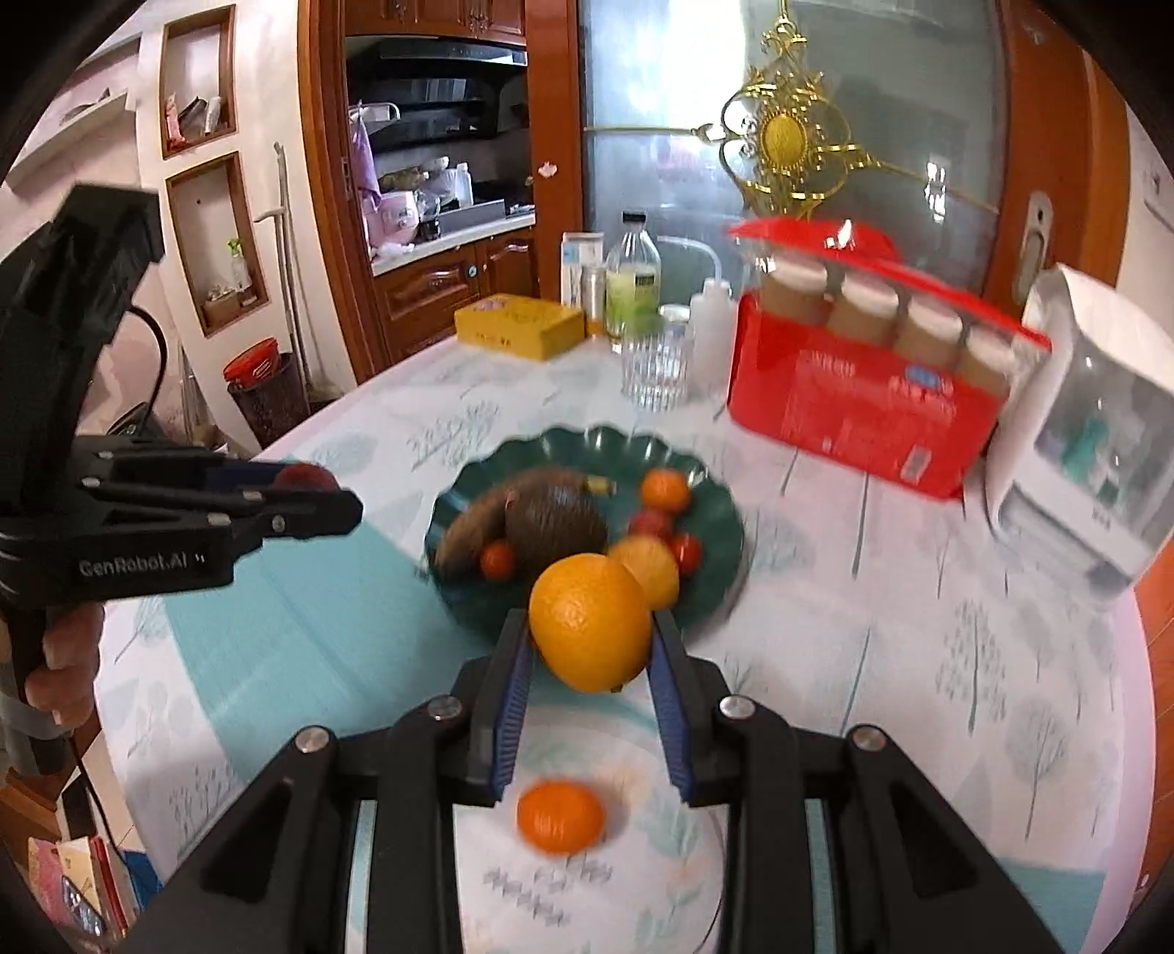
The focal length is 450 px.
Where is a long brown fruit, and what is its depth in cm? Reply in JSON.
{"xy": [469, 531], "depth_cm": 31.6}
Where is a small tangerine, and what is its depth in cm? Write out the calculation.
Pixel: (665, 490)
Endpoints: (641, 482), (689, 498)
Span in pixels = √((689 - 641)² + (498 - 482)²) = 51 px
Physical span ≈ 4.0 cm
Distance from the camera = focal length · physical span / span in pixels = 450 · 4.0 / 51 = 35.3 cm
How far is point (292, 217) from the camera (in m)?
0.957
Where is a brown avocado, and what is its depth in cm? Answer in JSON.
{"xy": [556, 522], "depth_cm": 29.4}
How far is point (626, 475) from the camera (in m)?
0.400
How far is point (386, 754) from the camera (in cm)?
6.3
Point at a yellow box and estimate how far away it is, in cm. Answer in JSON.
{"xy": [517, 324], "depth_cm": 57.7}
